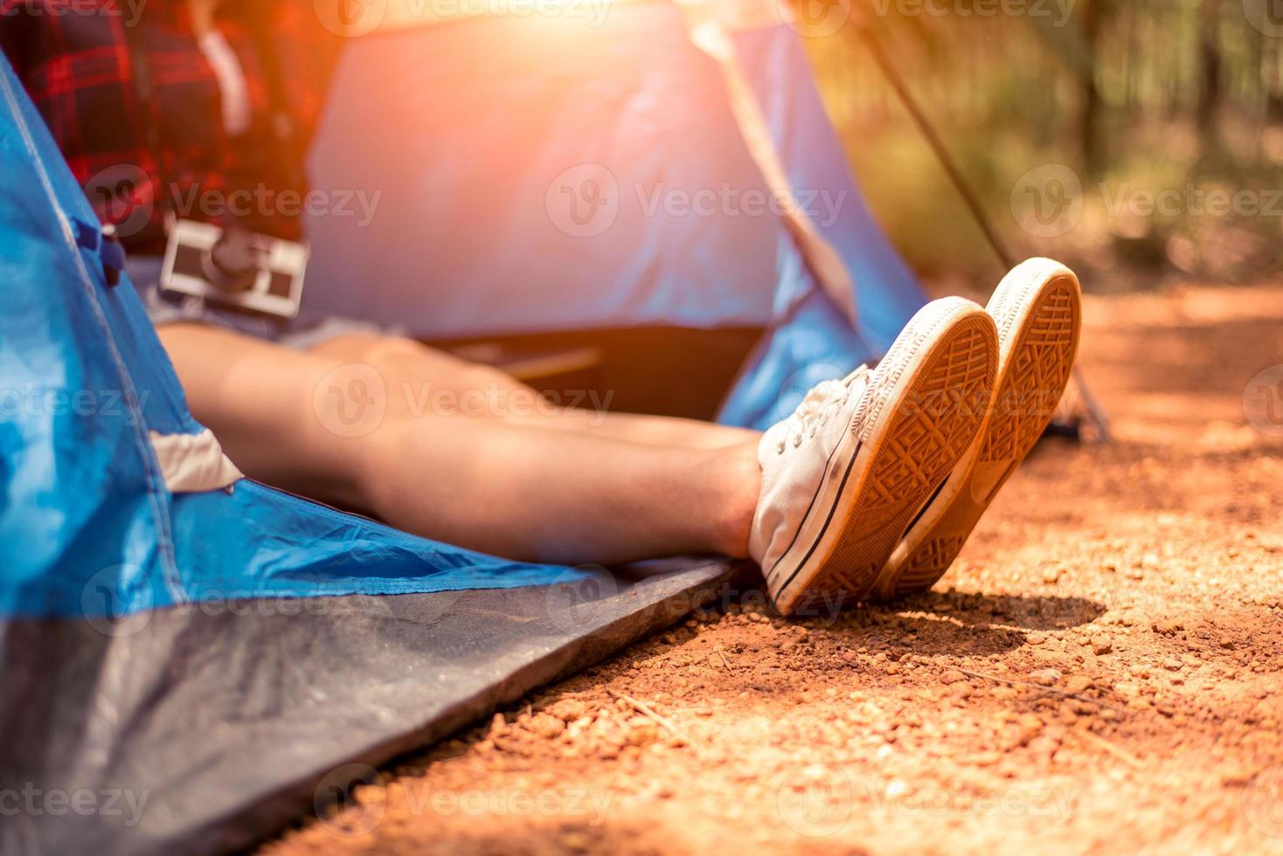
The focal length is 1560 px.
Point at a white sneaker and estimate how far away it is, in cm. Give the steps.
Location: (1006, 423)
Opposite edges: (916, 590), (1068, 269)
Apparent size = √((1068 - 916)² + (590 - 269)²) = 355 px
Real size ≈ 25.5 cm
Distance = focal length × real size / apparent size = 1560 × 25.5 / 355 = 112.1 cm
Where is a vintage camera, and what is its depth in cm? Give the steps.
Location: (235, 268)
Opposite edges: (166, 252), (301, 283)
Apparent size = √((301 - 166)² + (283 - 252)²) = 139 px
Real size ≈ 12.2 cm
Distance = focal length × real size / apparent size = 1560 × 12.2 / 139 = 136.9 cm
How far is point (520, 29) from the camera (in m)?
1.723
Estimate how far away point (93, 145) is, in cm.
129.4
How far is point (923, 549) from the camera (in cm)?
113.6
